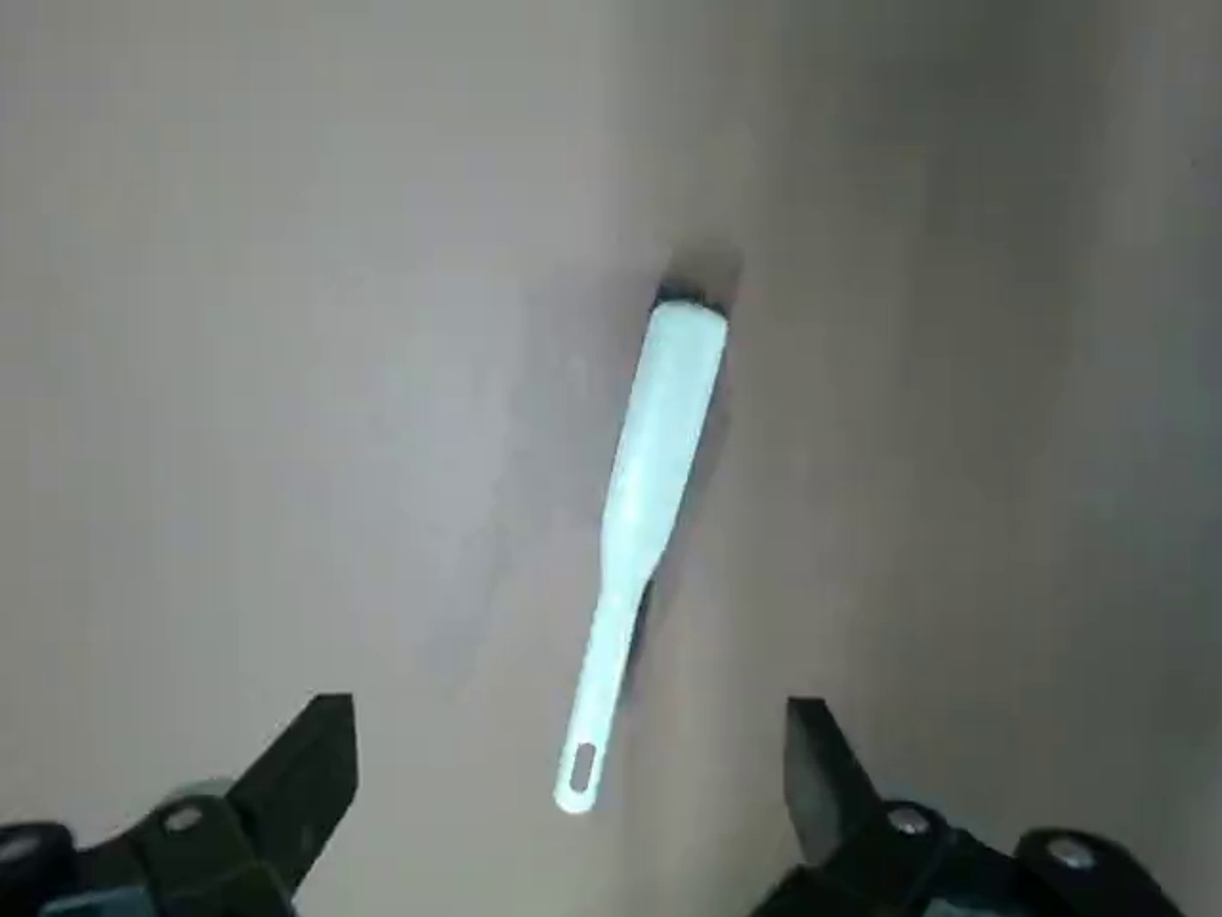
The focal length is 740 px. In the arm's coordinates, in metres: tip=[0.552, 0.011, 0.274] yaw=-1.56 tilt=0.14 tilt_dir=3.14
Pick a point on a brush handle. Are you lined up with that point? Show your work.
Brush handle: pixel (684, 339)
Where the gripper would land: (608, 433)
Gap right in the image ≈ 0.039 m
Gap up in the image ≈ 0.056 m
Image right, in the arm's axes = (cos(yaw), sin(yaw)) = (cos(-1.56), sin(-1.56)) = (0.011, -1.000)
Image up, in the arm's axes = (-sin(yaw), cos(yaw)) = (1.000, 0.011)
Move = gap right · image right + gap up · image up = 0.039 · (0.011, -1.000) + 0.056 · (1.000, 0.011) = (0.056, -0.038) m
New position = tip + move = (0.552, 0.011) + (0.056, -0.038) = (0.608, -0.027) m
Length of the move = √(0.056² + (-0.038)²) = 0.068 m
Lined up (within 0.02 m)? 0.068 ≥ 0.02, so no
